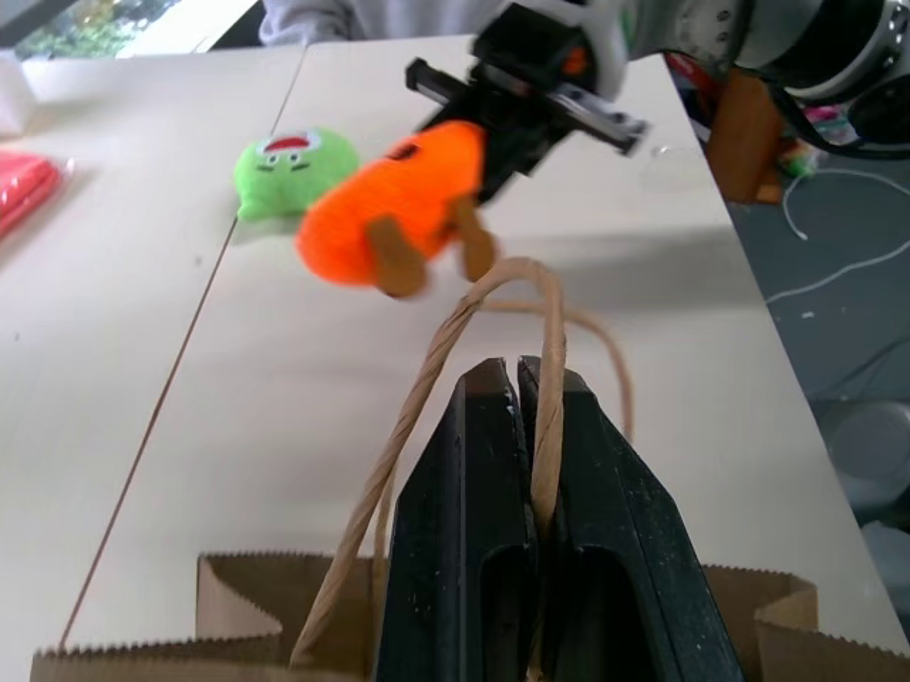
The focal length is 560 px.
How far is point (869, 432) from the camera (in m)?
0.438
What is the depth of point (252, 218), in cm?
42.5
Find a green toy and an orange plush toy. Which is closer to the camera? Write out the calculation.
Green toy: pixel (286, 171), depth ≈ 41.3 cm
Orange plush toy: pixel (374, 230), depth ≈ 21.3 cm
Comparison: 21.3 < 41.3
Closer: orange plush toy
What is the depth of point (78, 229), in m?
0.454
